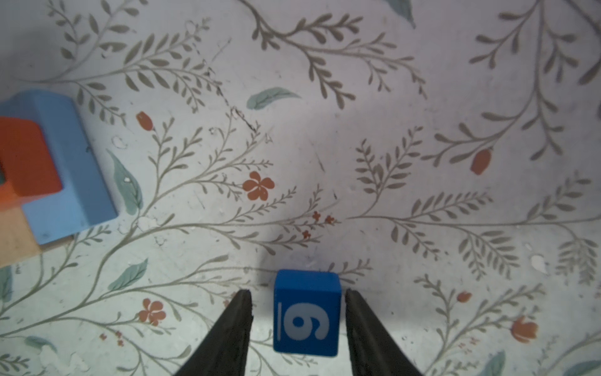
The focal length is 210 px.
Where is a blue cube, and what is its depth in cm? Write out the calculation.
Pixel: (307, 294)
Opposite edges: (274, 310), (339, 315)
Size in the image = √((339 - 274)² + (315 - 310)²) = 65 px
Actual size ≈ 2.9 cm
Distance = focal length · actual size / size in the image = 210 · 2.9 / 65 = 9.4 cm
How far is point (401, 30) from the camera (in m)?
0.090
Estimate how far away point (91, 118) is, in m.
0.104
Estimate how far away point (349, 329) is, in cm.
8.8
